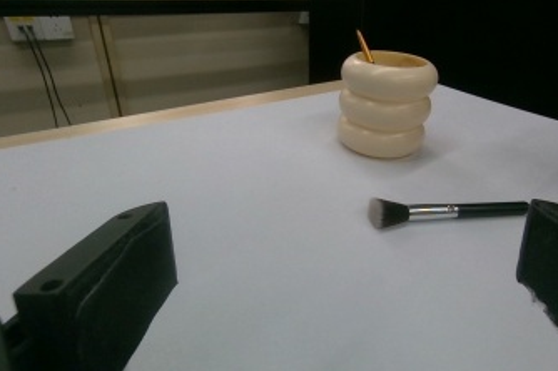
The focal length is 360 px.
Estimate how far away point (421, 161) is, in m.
0.402
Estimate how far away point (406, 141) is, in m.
0.388
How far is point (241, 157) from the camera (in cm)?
38.6
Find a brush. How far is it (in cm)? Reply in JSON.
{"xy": [388, 213], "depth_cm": 28.8}
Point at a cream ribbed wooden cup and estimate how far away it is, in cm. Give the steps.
Location: (383, 99)
Edge pixels: (339, 99), (429, 109)
Size in pixels = sqrt((429 - 339)^2 + (109 - 99)^2) = 91 px
Real size ≈ 9.5 cm
Distance = focal length * real size / size in pixels = 360 * 9.5 / 91 = 37.6 cm
